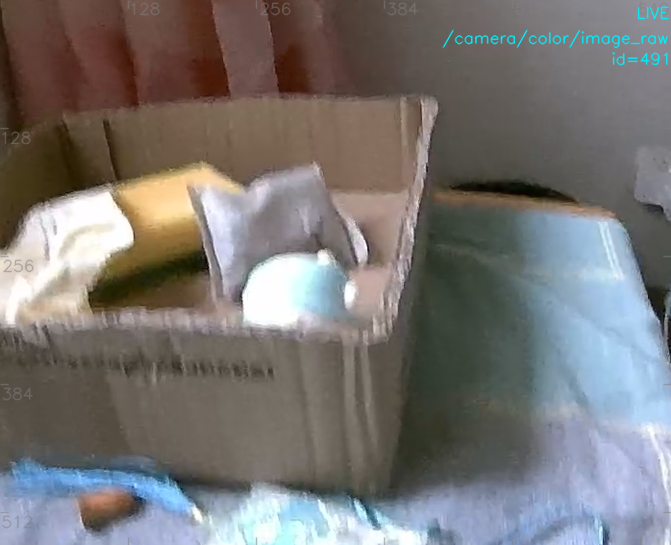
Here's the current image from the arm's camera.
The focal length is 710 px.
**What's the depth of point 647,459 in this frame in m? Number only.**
0.266

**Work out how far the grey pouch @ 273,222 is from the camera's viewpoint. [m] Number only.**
0.350

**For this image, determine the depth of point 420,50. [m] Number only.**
1.090

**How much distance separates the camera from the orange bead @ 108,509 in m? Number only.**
0.252

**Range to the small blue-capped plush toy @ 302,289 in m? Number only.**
0.274

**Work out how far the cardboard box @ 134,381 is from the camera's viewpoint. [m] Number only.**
0.237

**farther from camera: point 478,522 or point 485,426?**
point 485,426

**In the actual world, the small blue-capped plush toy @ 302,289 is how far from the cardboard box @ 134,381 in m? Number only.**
0.074

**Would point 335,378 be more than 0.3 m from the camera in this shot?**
no

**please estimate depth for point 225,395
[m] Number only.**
0.233

